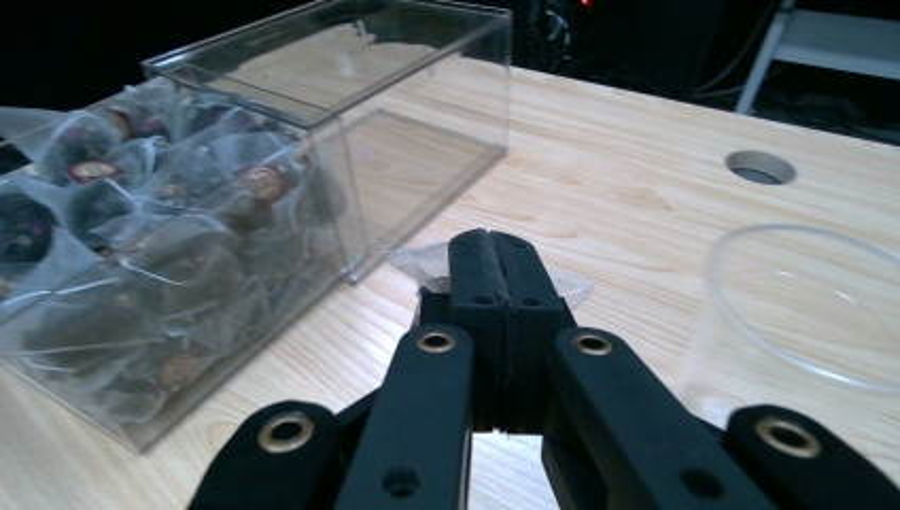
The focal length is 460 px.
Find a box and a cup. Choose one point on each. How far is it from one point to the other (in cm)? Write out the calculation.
Box: pixel (330, 124), depth ~ 22.3 cm
Cup: pixel (807, 296), depth ~ 17.2 cm
Difference across the image ~ 20.8 cm
Depth difference = 22.3 - 17.2 = 5.1 cm
Straight-line distance = sqrt(difference across the image**2 + depth difference**2) = sqrt(20.8**2 + 5.1**2) = 21.4 cm
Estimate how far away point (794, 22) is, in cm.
150.2
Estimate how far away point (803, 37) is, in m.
1.44
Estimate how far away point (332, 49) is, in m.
0.38
